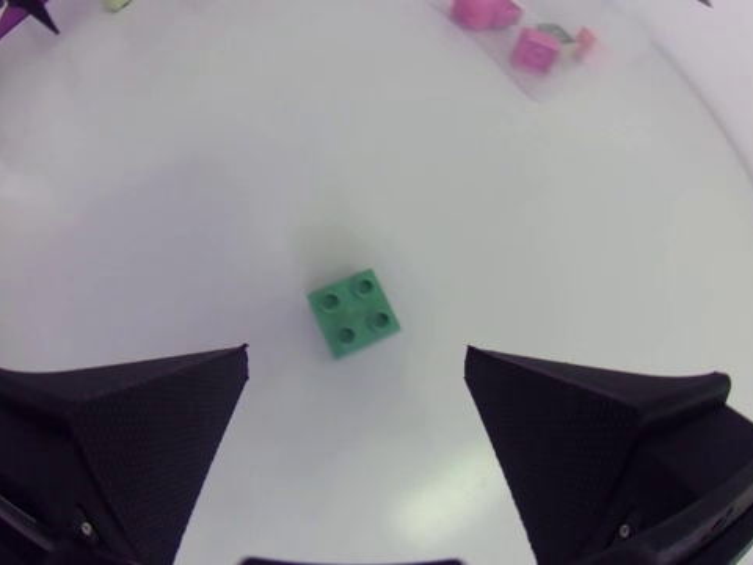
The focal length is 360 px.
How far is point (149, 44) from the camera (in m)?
0.221
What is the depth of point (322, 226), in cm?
18.3
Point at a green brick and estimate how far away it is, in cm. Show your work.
Location: (352, 311)
Edges: (321, 327), (385, 297)
Span in the image = sqrt((385 - 321)^2 + (327 - 297)^2) = 71 px
Physical span: about 3.2 cm
Distance = focal length * physical span / span in the image = 360 * 3.2 / 71 = 16.2 cm
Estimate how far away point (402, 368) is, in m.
0.165
